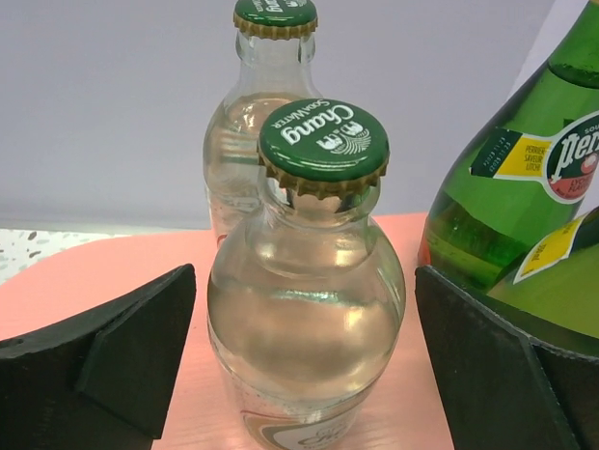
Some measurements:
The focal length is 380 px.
### Is it the case that the point at column 213, row 300 lies farther from the camera than the point at column 160, row 210?
no

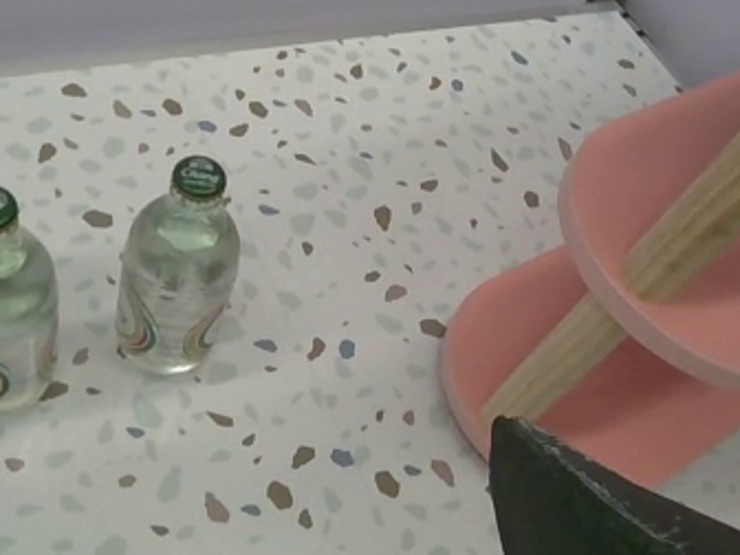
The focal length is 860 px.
### Is it the case that the point at column 397, row 287 lies farther from the camera than the point at column 100, row 419?
yes

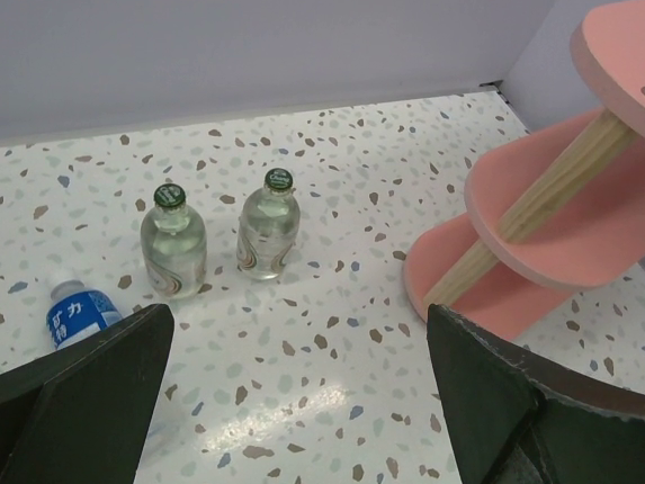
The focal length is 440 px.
### Is it the case that the point at column 298, row 2 lies farther from the camera than the point at column 446, row 280?
yes

